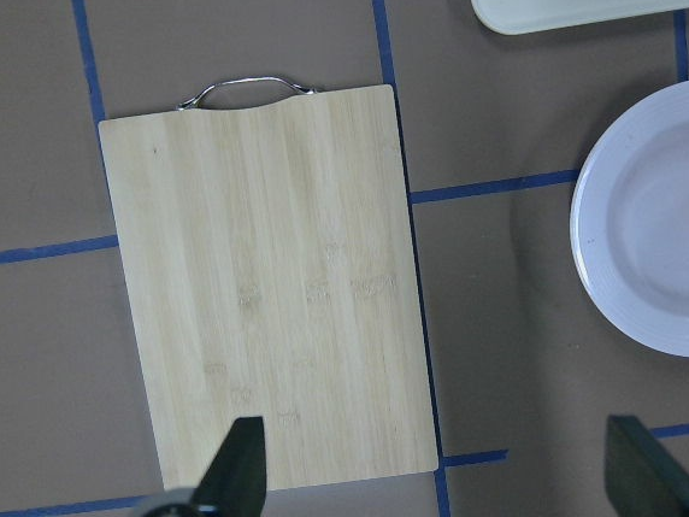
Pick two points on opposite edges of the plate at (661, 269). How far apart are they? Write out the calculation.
True size: about 21.2 cm
Edges: (669, 87), (669, 352)
Apparent size = 352 - 87 = 265 px
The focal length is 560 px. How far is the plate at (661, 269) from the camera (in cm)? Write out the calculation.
Depth = focal length * true size / apparent size = 560 * 21.2 / 265 = 44.8 cm
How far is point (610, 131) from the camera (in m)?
0.440
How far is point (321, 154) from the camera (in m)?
0.463
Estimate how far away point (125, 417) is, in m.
0.499
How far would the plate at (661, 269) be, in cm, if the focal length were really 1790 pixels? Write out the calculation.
Depth = focal length * true size / apparent size = 1790 * 21.2 / 265 = 143.2 cm
